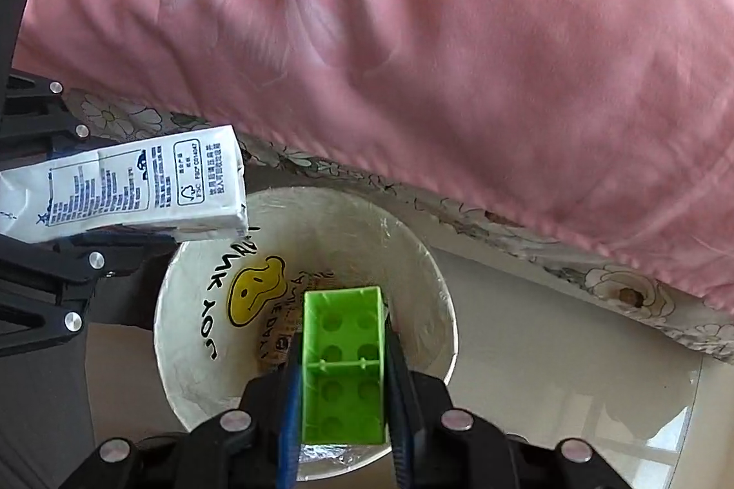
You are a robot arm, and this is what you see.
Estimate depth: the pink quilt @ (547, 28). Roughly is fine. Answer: 12 centimetres
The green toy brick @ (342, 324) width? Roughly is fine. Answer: 2 centimetres
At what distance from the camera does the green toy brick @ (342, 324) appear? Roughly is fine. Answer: 11 centimetres
